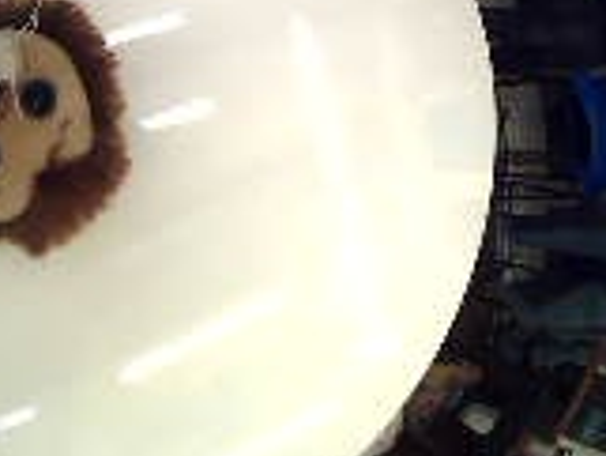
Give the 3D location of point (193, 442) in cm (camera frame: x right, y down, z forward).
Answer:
(-6.8, 14.9, 15.6)

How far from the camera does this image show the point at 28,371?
97 mm

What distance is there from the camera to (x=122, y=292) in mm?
122

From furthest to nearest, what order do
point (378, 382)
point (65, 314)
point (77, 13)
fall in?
1. point (378, 382)
2. point (65, 314)
3. point (77, 13)

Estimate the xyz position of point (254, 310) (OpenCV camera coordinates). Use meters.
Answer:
(-0.028, 0.049, 0.162)

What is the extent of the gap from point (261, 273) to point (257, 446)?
0.145m

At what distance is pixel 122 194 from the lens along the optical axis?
11.5 centimetres

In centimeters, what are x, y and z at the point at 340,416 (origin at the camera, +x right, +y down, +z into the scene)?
(3.7, 16.5, 22.3)

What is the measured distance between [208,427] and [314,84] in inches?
9.10

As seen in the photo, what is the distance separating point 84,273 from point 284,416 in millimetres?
170

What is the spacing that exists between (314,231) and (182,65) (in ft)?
0.393

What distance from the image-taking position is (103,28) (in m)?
0.094

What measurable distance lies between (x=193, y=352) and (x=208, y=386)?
0.092 ft

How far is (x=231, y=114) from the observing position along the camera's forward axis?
0.447ft

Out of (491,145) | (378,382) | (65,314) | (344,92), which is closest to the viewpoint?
(65,314)

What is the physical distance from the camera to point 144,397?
0.443ft

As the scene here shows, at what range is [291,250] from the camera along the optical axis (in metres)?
0.168

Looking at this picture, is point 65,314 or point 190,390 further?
point 190,390

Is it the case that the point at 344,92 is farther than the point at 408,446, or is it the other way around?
the point at 408,446

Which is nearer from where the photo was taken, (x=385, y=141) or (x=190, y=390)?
(x=190, y=390)

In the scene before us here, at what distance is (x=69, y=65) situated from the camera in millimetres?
63

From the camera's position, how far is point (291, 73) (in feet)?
0.491

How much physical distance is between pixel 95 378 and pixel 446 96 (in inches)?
13.18
